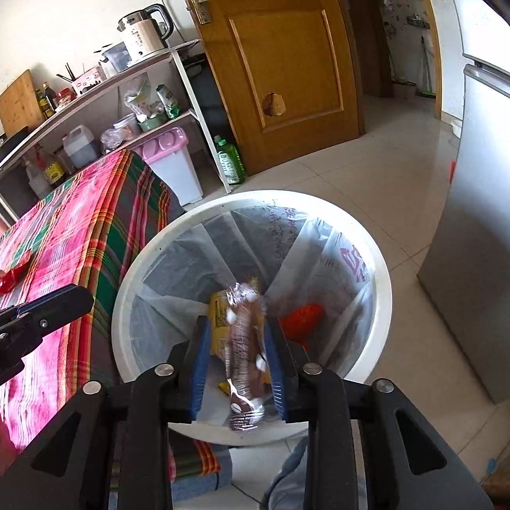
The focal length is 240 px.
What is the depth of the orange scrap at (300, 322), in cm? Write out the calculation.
Physical size ≈ 4.2 cm
Endpoints: (284, 315), (315, 329)
Apparent size = √((315 − 284)² + (329 − 315)²) = 34 px
Distance from the camera = focal length × physical size ÷ apparent size = 240 × 4.2 ÷ 34 = 29.6 cm
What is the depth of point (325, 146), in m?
1.162
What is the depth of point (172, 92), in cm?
101.8
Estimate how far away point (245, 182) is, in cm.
114.0
